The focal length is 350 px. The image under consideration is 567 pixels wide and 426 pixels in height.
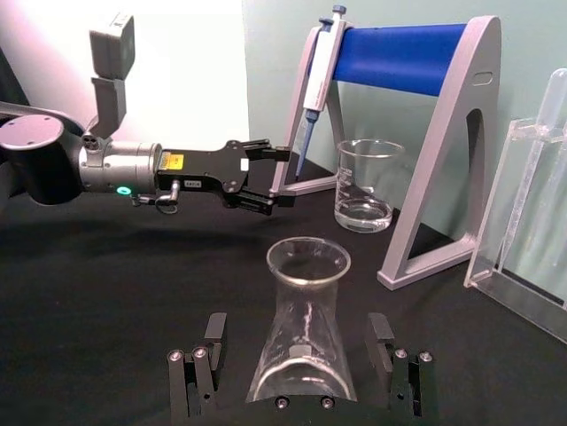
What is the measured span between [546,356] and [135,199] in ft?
1.456

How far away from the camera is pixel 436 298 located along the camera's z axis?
0.380 metres

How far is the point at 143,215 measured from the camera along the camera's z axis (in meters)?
0.566

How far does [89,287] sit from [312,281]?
33.0 centimetres

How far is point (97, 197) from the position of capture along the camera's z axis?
632 mm

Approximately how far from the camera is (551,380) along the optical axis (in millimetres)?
288

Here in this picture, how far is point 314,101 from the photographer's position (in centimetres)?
49.3

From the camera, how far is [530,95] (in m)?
0.371

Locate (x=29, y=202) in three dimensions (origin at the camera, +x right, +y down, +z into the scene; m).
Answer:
(-0.450, -0.019, 0.618)

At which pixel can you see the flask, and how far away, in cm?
(306, 311), 18.3 cm

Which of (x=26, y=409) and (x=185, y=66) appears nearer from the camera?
(x=26, y=409)

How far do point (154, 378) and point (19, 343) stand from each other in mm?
145

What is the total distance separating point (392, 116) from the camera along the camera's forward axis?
561 millimetres

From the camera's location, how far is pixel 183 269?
0.430 m

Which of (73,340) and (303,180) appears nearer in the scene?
(73,340)

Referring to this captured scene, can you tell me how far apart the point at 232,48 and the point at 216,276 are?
83.0cm

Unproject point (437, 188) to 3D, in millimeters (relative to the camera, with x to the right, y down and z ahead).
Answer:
(227, -36, 506)

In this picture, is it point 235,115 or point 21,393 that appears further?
point 235,115
